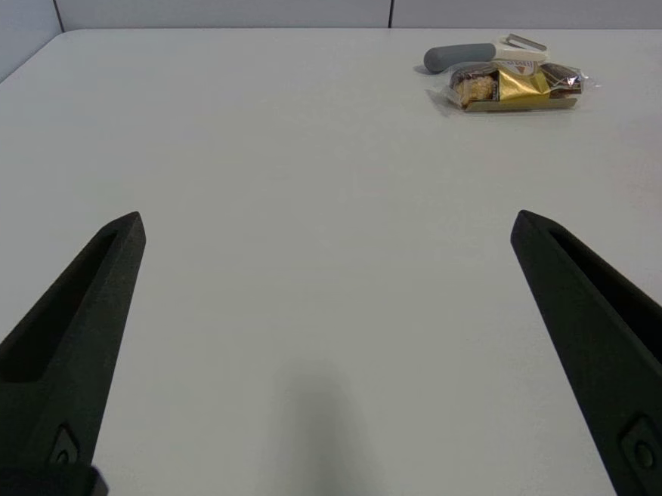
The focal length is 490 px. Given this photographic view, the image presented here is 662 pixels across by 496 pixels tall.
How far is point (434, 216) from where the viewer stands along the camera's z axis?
12.14 inches

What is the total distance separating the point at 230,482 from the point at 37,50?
21.05 inches

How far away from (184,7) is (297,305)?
0.47 metres

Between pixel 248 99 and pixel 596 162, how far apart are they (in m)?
0.28

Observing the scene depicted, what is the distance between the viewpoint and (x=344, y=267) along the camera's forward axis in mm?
270

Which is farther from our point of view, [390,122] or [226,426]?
[390,122]

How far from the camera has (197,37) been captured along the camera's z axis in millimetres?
553

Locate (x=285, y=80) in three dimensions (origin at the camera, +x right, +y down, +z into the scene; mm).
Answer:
(-44, -160, 464)

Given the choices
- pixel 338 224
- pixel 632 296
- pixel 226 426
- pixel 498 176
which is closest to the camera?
pixel 632 296

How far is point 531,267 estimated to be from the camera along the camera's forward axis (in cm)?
11.7

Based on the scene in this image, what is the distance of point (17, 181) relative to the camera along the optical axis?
0.32 m

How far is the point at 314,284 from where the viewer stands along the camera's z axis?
260 millimetres

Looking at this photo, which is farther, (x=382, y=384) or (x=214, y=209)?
(x=214, y=209)

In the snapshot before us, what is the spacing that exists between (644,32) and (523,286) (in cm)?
52.6

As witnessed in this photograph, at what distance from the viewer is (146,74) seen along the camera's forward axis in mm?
467

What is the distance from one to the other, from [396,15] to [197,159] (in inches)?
14.40

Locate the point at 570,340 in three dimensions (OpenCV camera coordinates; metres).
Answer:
(0.048, 0.019, 0.101)

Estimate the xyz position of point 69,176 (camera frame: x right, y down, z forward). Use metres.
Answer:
(-0.182, -0.050, 0.327)

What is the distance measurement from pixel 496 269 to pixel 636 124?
0.24 m

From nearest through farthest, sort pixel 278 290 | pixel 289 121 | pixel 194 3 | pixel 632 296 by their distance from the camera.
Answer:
pixel 632 296 → pixel 278 290 → pixel 289 121 → pixel 194 3

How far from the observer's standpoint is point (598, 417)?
0.09m

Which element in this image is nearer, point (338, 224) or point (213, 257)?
point (213, 257)

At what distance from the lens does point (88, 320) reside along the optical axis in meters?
0.08
